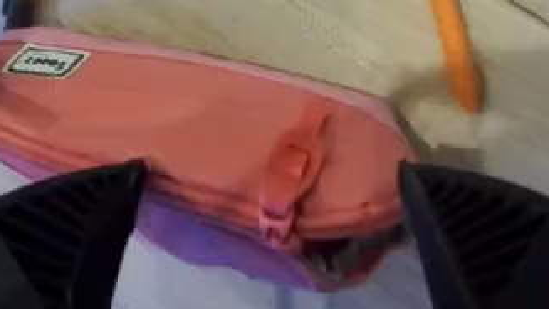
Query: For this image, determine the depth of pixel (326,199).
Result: Around 20.8 cm
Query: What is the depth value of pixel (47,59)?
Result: Around 27.5 cm
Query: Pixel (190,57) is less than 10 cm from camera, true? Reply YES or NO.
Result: NO
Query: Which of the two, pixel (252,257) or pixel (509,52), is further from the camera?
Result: Pixel (509,52)
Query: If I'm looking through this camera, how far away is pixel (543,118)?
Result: Around 25.5 cm
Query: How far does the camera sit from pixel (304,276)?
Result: Around 21.3 cm
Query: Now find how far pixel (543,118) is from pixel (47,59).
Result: Around 21.6 cm
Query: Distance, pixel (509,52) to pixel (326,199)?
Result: Around 11.1 cm
